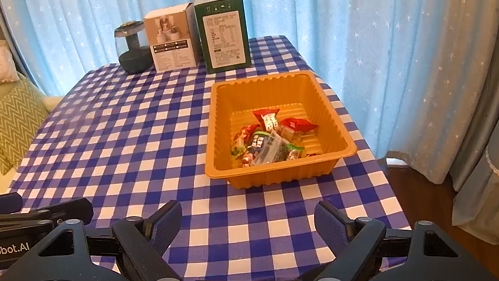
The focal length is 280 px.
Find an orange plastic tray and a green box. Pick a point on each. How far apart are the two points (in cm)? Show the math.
Orange plastic tray: at (297, 93), depth ≈ 58.6 cm
Green box: at (219, 9), depth ≈ 65.4 cm
Offset in the image plane ≈ 29.4 cm
Depth offset = 65.4 - 58.6 = 6.8 cm
Total distance = √(offset in the image plane² + depth offset²) = √(29.4² + 6.8²) = 30.2 cm
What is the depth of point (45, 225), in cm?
11.2
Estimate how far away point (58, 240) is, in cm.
6.9
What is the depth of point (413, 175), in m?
1.313
